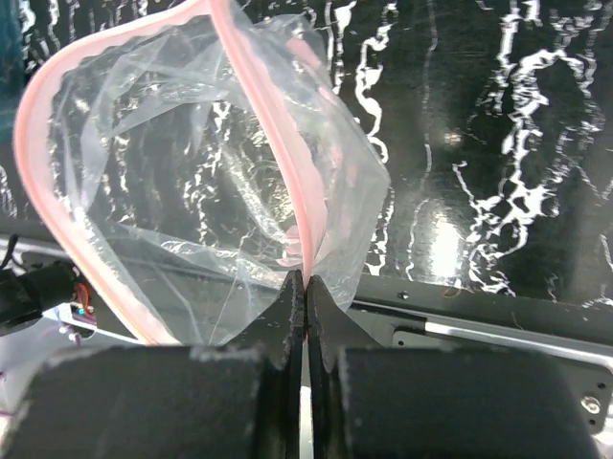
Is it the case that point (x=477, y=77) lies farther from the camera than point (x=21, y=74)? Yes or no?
no
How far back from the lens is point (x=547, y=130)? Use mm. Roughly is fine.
314 millimetres
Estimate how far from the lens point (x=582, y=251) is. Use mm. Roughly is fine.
326 millimetres
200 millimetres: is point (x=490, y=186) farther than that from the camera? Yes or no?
yes
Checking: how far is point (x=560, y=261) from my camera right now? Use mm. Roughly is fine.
335 millimetres
